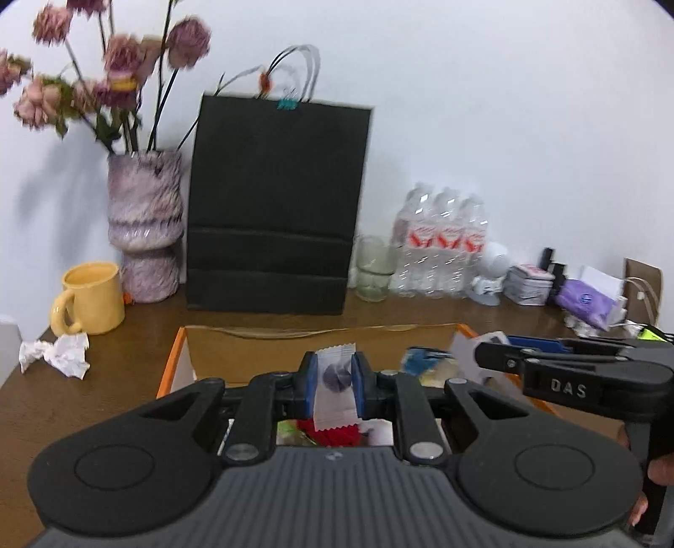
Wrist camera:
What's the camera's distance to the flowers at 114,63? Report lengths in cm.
I'd estimate 23 cm.
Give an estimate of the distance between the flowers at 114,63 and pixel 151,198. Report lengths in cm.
Straight line: 21 cm.
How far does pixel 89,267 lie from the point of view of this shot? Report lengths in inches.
It's about 15 in away.
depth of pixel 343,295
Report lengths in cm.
Somewhere near 51 cm.
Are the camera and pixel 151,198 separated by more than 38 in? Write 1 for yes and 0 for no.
0
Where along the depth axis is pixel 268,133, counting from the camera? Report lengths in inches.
16 in or so.
